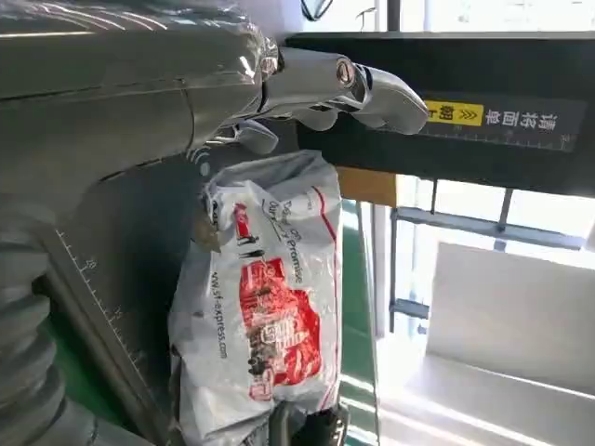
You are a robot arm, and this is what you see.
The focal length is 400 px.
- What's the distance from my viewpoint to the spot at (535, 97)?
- 318 mm or so.
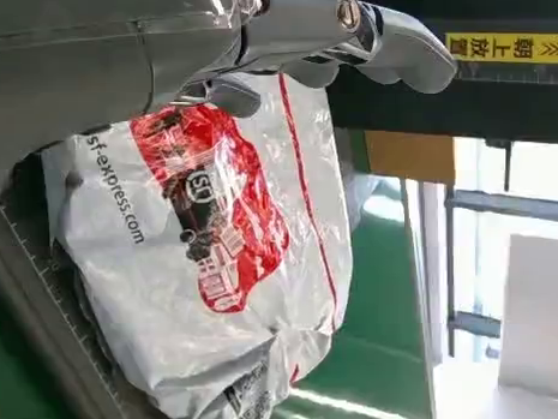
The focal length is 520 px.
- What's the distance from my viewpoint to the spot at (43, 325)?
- 264 mm or so.
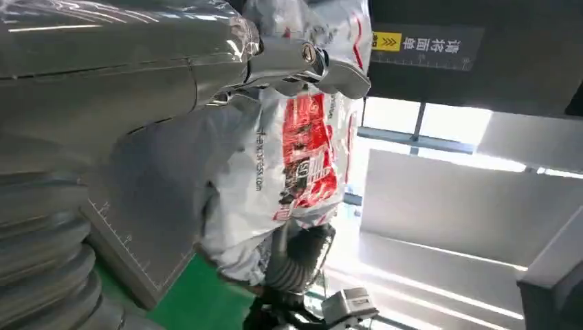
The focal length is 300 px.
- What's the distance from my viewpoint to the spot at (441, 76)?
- 326 mm or so.
